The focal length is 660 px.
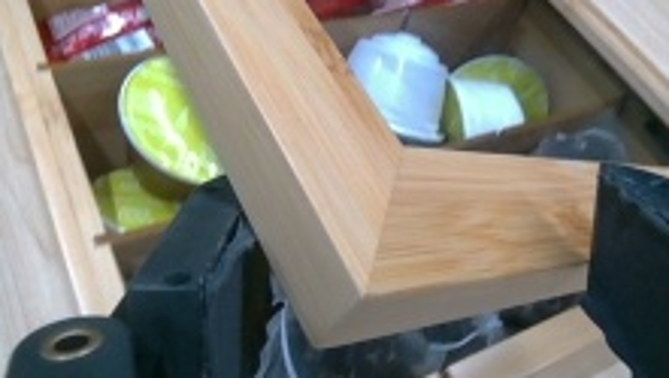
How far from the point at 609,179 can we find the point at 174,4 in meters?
0.07

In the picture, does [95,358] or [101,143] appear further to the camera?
[101,143]

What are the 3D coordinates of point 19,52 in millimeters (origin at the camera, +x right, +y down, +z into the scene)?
(-100, -44, 214)

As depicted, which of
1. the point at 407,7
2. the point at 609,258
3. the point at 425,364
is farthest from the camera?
the point at 407,7

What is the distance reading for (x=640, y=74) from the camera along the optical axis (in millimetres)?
267

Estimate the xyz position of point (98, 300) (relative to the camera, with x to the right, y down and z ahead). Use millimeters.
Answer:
(-59, 28, 169)

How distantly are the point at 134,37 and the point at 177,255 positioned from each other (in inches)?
7.83

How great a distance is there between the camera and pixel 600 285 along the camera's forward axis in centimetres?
9.2

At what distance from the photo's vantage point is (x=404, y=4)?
0.29 m

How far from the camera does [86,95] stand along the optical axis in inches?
8.88

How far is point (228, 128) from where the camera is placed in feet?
0.32

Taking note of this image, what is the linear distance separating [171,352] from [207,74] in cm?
4.6

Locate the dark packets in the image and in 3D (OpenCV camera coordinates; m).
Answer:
(370, 373), at (0.010, 0.050, 0.179)

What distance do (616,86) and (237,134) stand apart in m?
0.22

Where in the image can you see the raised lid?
(340,167)

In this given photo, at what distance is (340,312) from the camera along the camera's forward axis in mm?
82

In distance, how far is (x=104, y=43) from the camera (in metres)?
0.26

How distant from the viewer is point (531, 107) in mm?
285

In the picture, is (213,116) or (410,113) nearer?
(213,116)
